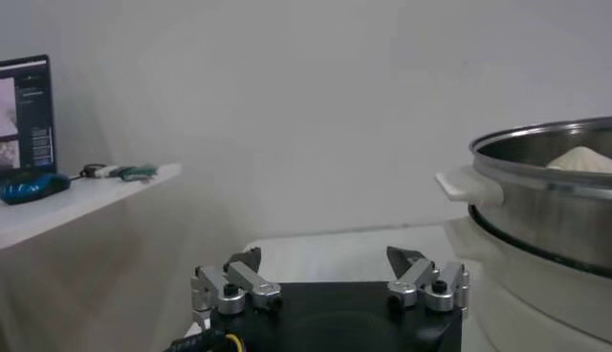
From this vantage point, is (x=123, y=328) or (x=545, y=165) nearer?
(x=545, y=165)

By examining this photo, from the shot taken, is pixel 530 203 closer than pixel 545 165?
Yes

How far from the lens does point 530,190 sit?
0.24 m

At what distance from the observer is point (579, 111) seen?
589mm

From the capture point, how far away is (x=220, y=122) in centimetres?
69.0

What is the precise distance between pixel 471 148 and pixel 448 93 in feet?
1.06

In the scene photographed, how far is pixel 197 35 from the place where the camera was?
65.3cm

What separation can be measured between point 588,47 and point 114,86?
3.132ft

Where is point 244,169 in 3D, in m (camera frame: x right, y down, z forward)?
(-0.146, -0.021, 0.709)

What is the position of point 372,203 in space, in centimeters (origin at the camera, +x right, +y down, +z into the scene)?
(13.9, 5.3, 69.0)

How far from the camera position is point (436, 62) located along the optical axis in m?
0.60

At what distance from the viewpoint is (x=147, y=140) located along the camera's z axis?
0.72 m

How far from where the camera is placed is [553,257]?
238 mm

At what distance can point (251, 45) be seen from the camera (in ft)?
2.11

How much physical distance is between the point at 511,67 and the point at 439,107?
0.474ft

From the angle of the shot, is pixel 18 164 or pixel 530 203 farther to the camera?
pixel 18 164

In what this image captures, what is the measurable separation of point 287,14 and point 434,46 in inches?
11.53

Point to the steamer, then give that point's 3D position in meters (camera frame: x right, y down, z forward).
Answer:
(550,207), at (0.181, 0.021, 0.233)
